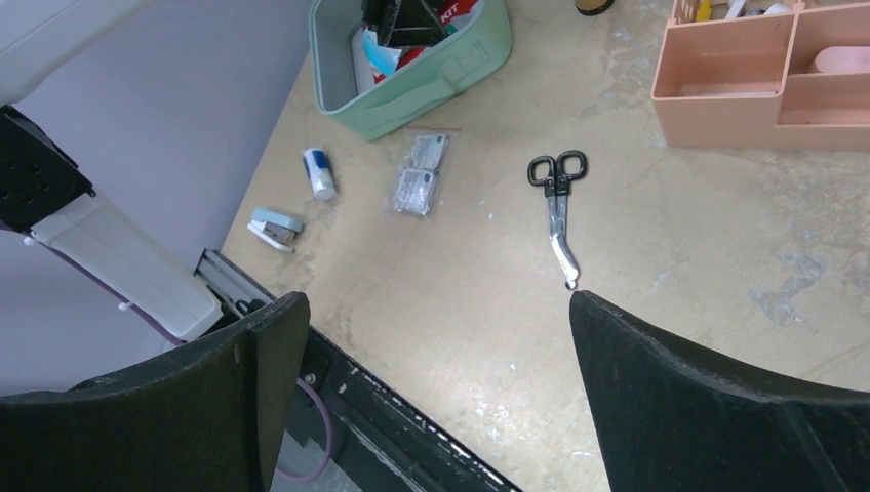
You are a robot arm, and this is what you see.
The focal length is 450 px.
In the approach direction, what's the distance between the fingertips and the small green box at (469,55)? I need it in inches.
16.1 in
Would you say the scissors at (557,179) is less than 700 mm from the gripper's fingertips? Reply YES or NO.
YES
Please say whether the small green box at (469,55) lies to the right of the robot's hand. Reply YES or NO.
YES
